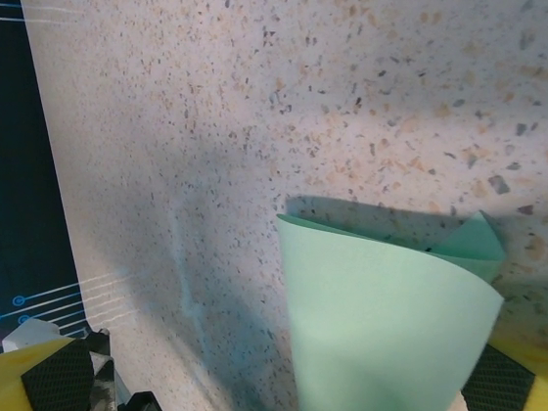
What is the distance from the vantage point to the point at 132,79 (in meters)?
0.25

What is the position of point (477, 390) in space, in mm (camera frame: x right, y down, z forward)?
(46, 42, 86)

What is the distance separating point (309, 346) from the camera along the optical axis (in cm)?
13.5

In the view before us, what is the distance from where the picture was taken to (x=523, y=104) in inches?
3.15

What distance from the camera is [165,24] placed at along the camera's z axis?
0.649 ft

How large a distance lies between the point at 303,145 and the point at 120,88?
7.50 inches

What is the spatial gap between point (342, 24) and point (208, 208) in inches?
4.64

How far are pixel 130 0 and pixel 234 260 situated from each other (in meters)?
0.17

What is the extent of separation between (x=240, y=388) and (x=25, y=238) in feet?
1.85

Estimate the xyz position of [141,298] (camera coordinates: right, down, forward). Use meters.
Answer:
(-0.120, 0.085, 0.343)

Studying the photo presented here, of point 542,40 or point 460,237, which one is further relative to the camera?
point 460,237

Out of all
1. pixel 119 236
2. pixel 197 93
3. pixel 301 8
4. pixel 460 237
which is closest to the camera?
pixel 460 237

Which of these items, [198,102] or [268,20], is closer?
[268,20]

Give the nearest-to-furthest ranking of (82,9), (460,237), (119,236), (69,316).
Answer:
(460,237), (82,9), (119,236), (69,316)

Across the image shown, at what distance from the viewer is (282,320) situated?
0.17 meters

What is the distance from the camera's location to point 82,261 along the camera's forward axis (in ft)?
1.82

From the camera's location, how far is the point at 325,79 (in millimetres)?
121

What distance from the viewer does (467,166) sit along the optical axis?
0.09 metres

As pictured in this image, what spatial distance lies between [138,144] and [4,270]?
0.51 metres

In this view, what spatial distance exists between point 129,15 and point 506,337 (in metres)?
0.25

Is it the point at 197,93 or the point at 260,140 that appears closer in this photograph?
the point at 260,140

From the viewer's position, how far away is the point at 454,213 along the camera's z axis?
0.10 m

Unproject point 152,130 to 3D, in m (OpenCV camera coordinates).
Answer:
(-0.077, -0.047, 0.241)
